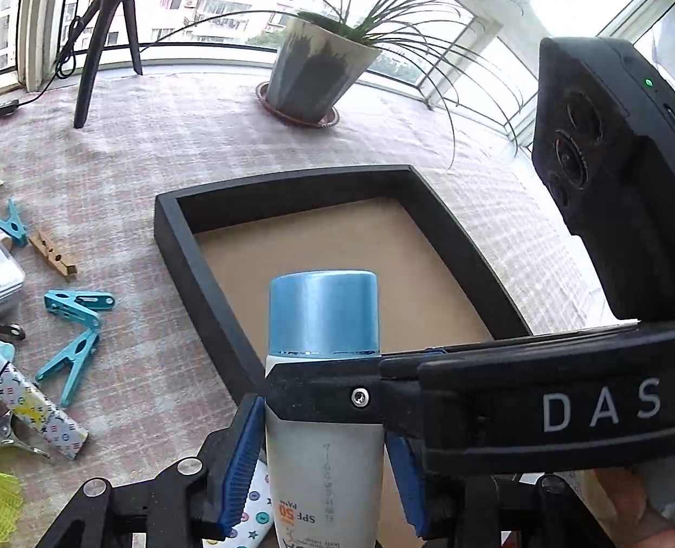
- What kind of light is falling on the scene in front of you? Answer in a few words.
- Bright daylight from windows
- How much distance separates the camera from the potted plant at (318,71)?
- Estimated at 14.0 inches.
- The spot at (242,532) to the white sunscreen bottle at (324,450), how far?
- About 3.8 inches apart.
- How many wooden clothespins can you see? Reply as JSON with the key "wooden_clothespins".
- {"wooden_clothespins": 1}
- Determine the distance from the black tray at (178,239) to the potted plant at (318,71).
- Close to 11.4 inches.
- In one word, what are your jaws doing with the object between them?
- Gripping
